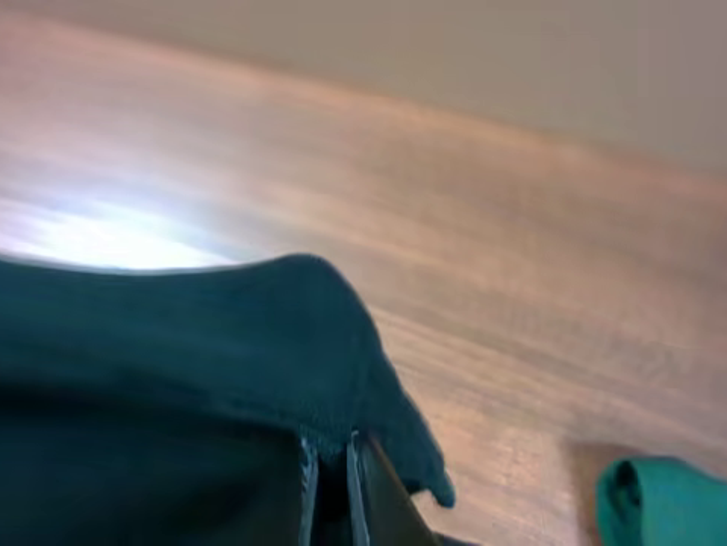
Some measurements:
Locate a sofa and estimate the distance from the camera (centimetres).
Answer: I can't tell, because I don't see any sofa.
Please determine whether point <459, 352> is closer to the camera than the green garment at <688, 501>. Reply YES or NO.
Answer: NO
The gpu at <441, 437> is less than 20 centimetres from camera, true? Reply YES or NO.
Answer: I can't tell, because I don't see any gpu.
